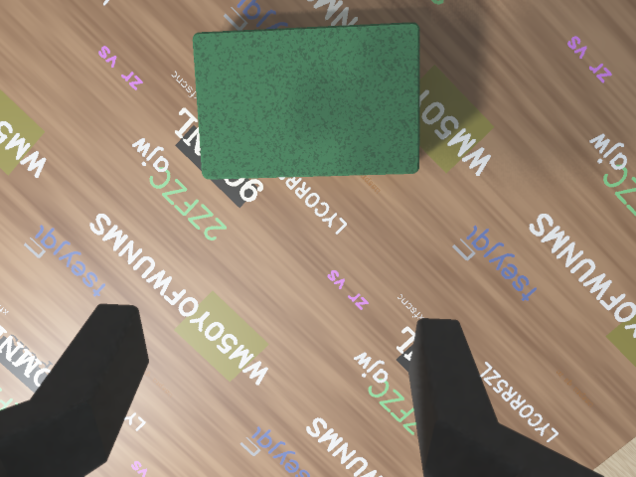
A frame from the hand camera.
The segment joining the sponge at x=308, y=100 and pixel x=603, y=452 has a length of 254 mm.
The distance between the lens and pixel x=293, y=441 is 308 mm.
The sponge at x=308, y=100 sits 240 mm from the camera.
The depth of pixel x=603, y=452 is 297 mm.
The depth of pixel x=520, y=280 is 283 mm.
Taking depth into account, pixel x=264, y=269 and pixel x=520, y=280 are 138 mm apart.
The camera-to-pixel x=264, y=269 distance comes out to 291 mm.
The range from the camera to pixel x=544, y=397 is 294 mm.
